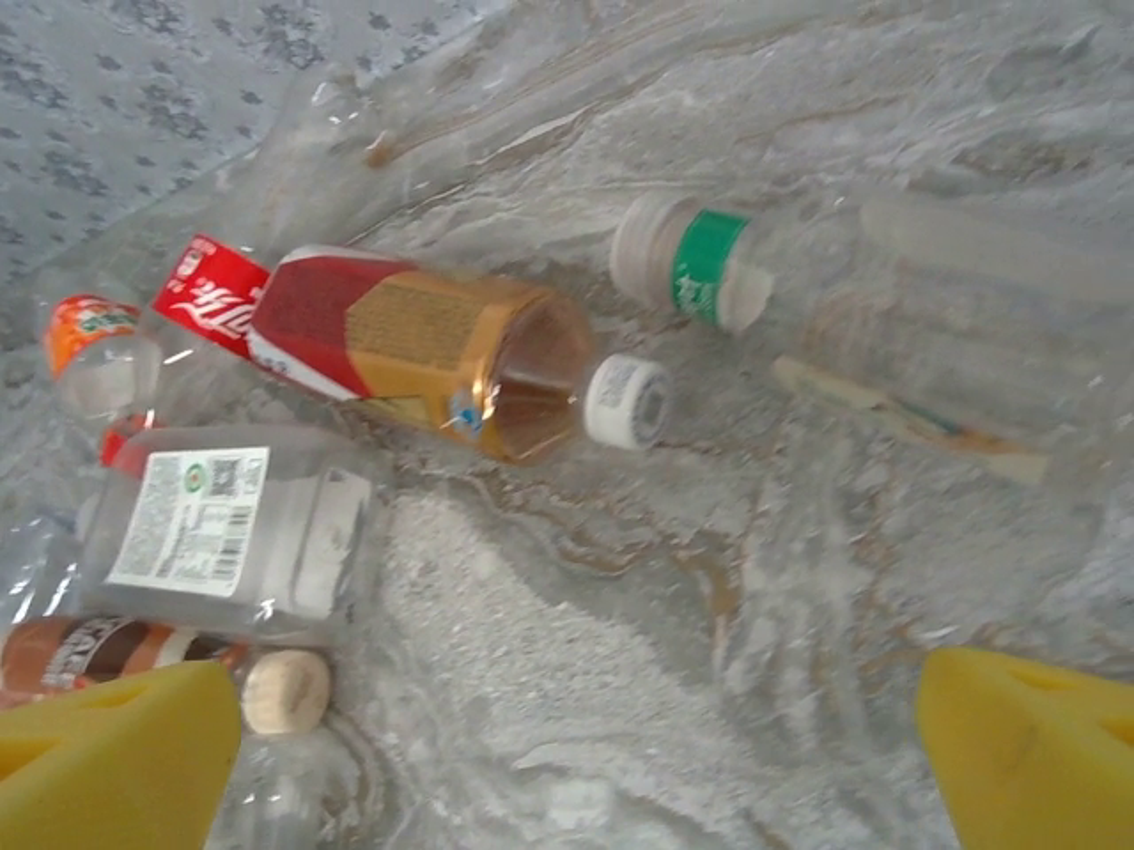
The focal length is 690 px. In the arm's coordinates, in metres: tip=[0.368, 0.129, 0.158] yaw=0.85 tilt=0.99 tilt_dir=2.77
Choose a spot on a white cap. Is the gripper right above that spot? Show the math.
White cap: pixel (628, 399)
Going straight down, the gripper lands at: (797, 727)
Gap right in the picture ≈ -0.027 m
Gap up in the picture ≈ 0.095 m
Picture right, in the arm's axes = (cos(yaw), sin(yaw)) = (cos(0.85), sin(0.85)) = (0.660, 0.751)
Picture up, in the arm's axes = (-sin(yaw), cos(yaw)) = (-0.751, 0.660)
Move = gap right × picture right + gap up × picture up = -0.027 × (0.660, 0.751) + 0.095 × (-0.751, 0.660) = (-0.089, 0.042) m
Goal = tip + move = (0.368, 0.129) + (-0.089, 0.042) = (0.279, 0.171) m
Distance to move = √((-0.089)² + 0.042²) = 0.098 m
Lined up (within 0.02 m)? 0.098 ≥ 0.02, so no
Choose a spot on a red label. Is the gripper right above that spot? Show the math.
Red label: pixel (215, 287)
Going straight down, the gripper lands at: (797, 727)
Gap right in the picture ≈ -0.236 m
Gap up in the picture ≈ 0.207 m
Picture right, in the arm's axes = (cos(yaw), sin(yaw)) = (cos(0.85), sin(0.85)) = (0.660, 0.751)
Picture up, in the arm's axes = (-sin(yaw), cos(yaw)) = (-0.751, 0.660)
Move = gap right × picture right + gap up × picture up = -0.236 × (0.660, 0.751) + 0.207 × (-0.751, 0.660) = (-0.311, -0.041) m
Goal = tip + move = (0.368, 0.129) + (-0.311, -0.041) = (0.057, 0.088) m
Distance to move = √((-0.311)² + (-0.041)²) = 0.314 m
Lined up (within 0.02 m)? 0.314 ≥ 0.02, so no
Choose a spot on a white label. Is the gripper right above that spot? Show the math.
White label: pixel (199, 500)
Going straight down, the gripper lands at: (797, 727)
Gap right in the picture ≈ -0.222 m
Gap up in the picture ≈ 0.095 m
Picture right, in the arm's axes = (cos(yaw), sin(yaw)) = (cos(0.85), sin(0.85)) = (0.660, 0.751)
Picture up, in the arm's axes = (-sin(yaw), cos(yaw)) = (-0.751, 0.660)
Move = gap right × picture right + gap up × picture up = -0.222 × (0.660, 0.751) + 0.095 × (-0.751, 0.660) = (-0.218, -0.104) m
Goal = tip + move = (0.368, 0.129) + (-0.218, -0.104) = (0.150, 0.025) m
Distance to move = √((-0.218)² + (-0.104)²) = 0.242 m
Lined up (within 0.02 m)? 0.242 ≥ 0.02, so no
